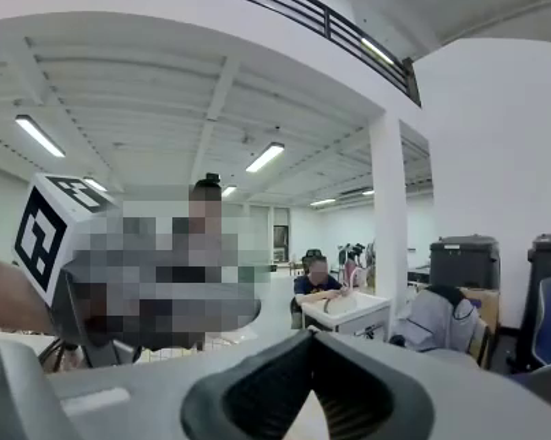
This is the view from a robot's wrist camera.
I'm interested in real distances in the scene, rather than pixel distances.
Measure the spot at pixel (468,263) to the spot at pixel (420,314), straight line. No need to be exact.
approximately 72 cm
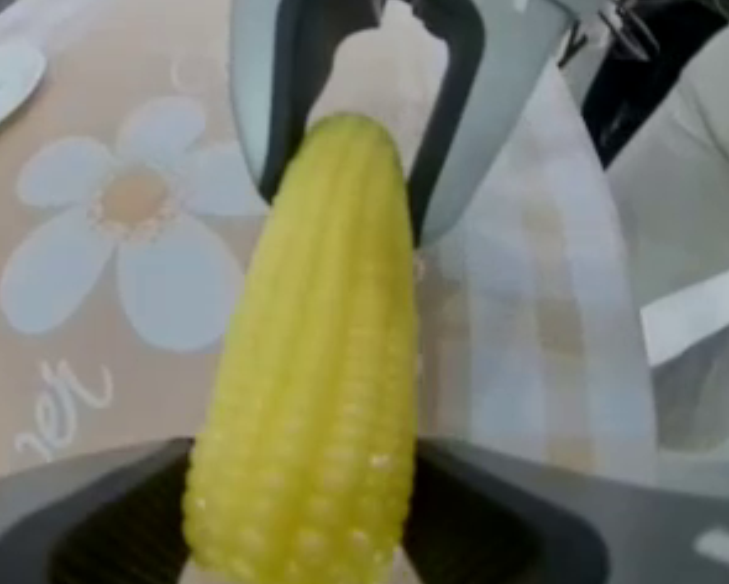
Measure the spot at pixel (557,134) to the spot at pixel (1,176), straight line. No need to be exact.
approximately 42 cm
